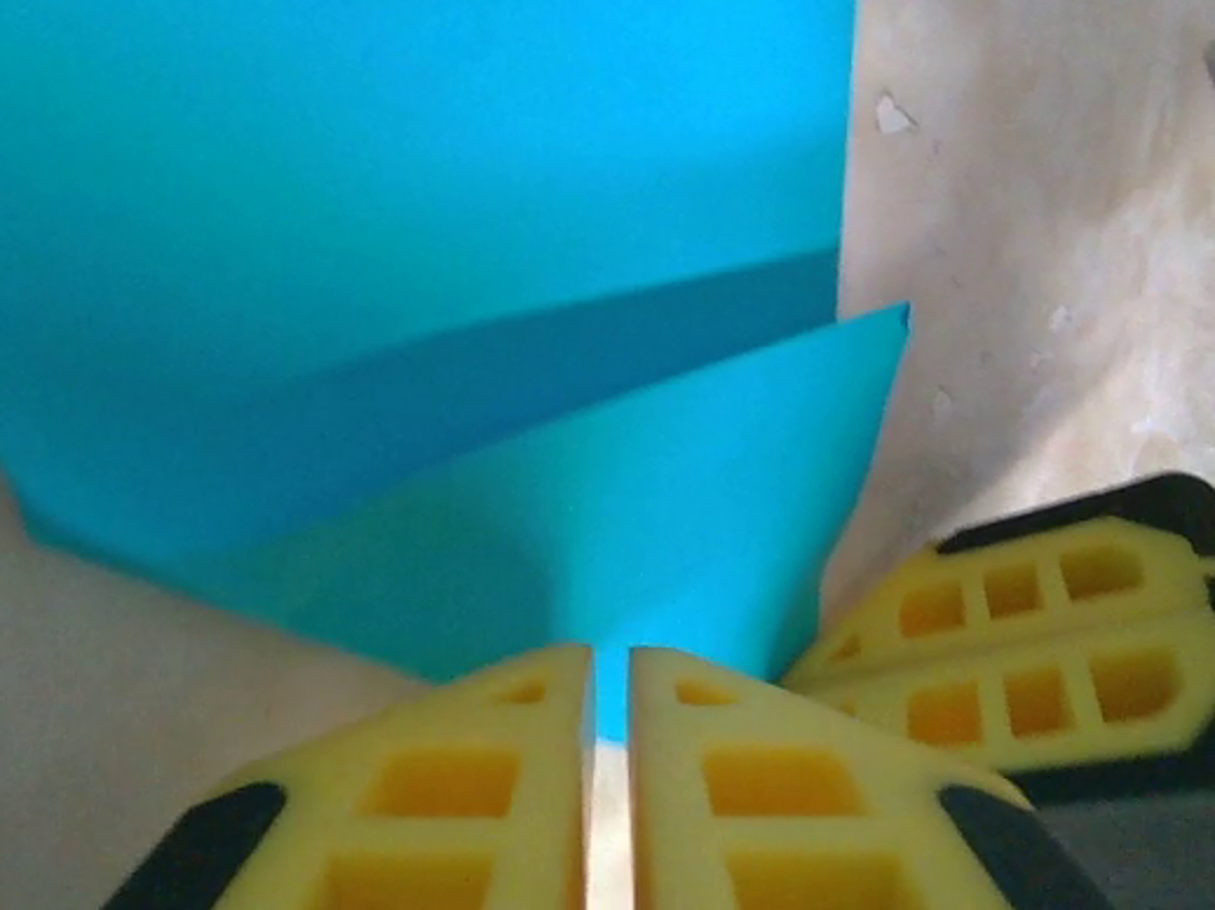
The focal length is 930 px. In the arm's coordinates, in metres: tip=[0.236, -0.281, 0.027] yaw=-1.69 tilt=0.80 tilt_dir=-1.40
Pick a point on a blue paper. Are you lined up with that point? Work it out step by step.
Blue paper: at (362, 148)
Spot straight below the gripper: (545, 651)
Gap right in the image: about -0.019 m
Gap up in the image: about 0.054 m
Image right, in the arm's axes = (cos(yaw), sin(yaw)) = (cos(-1.69), sin(-1.69)) = (-0.119, -0.993)
Image up, in the arm's axes = (-sin(yaw), cos(yaw)) = (0.993, -0.119)
Move = gap right * image right + gap up * image up = -0.019 * (-0.119, -0.993) + 0.054 * (0.993, -0.119) = (0.056, 0.012) m
Target = tip + move = (0.236, -0.281) + (0.056, 0.012) = (0.292, -0.269) m
Length of the move = sqrt(0.056^2 + 0.012^2) = 0.057 m
Lined up (within 0.02 m)? 0.057 >= 0.02, so no
